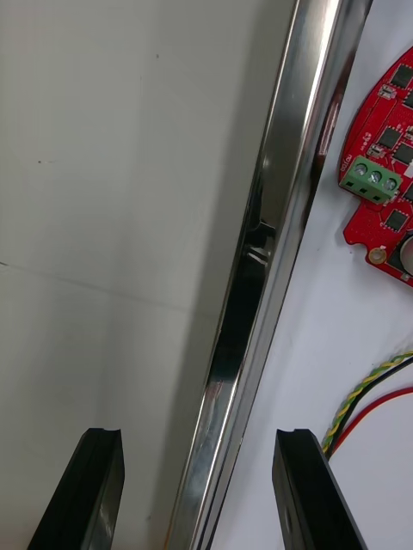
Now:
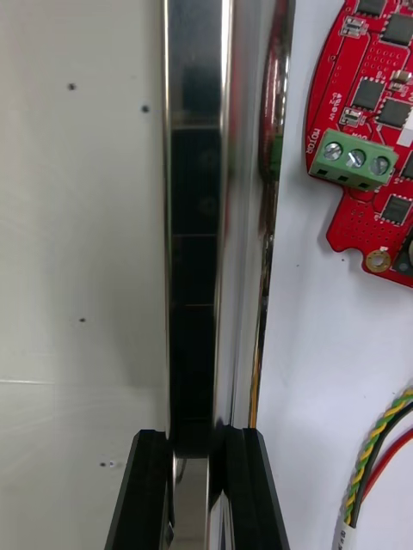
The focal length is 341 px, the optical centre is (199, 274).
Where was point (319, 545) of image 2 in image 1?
out of view
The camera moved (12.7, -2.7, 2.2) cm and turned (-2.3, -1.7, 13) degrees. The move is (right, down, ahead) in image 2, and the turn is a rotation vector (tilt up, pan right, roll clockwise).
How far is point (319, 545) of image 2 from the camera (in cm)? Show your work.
Same point in image 1: out of view, so can't triangulate
Estimated depth ≈ 14.6 cm
